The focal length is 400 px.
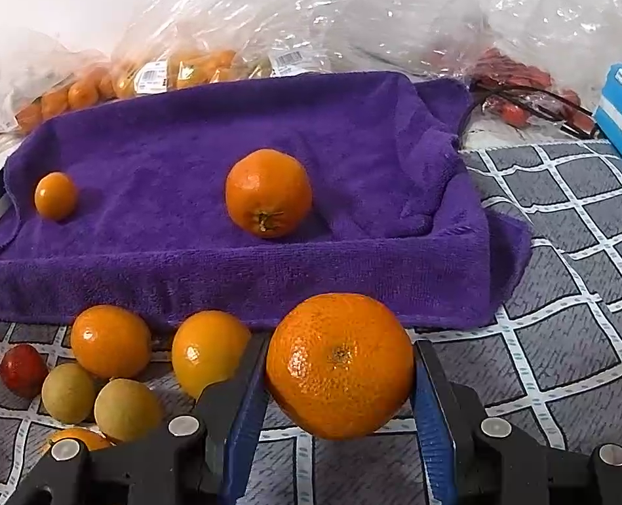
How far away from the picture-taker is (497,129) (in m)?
0.287

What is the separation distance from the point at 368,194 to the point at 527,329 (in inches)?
4.56

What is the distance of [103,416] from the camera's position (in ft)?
0.396

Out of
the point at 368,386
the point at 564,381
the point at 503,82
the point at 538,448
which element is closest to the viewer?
the point at 538,448

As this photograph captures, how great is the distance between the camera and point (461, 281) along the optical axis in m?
0.148

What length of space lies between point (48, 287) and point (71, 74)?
14.55 inches

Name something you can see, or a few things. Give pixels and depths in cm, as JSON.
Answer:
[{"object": "mandarin", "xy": [269, 192], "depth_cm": 18.2}, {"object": "small fruit", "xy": [56, 195], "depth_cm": 22.7}]

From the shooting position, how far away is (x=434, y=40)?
0.292 m

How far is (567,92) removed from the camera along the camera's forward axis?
29.9cm

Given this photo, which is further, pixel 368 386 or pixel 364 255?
pixel 364 255

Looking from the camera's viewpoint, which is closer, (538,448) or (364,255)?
(538,448)

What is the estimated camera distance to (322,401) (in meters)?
0.093

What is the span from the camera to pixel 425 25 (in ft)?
0.926

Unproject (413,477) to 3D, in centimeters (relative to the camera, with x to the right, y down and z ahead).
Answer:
(3.3, 7.4, 11.5)

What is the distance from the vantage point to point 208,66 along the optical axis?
14.54 inches

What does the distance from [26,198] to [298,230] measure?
0.227m

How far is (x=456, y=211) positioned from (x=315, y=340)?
98 millimetres

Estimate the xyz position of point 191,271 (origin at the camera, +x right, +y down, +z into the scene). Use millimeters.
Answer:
(-47, 7, 153)
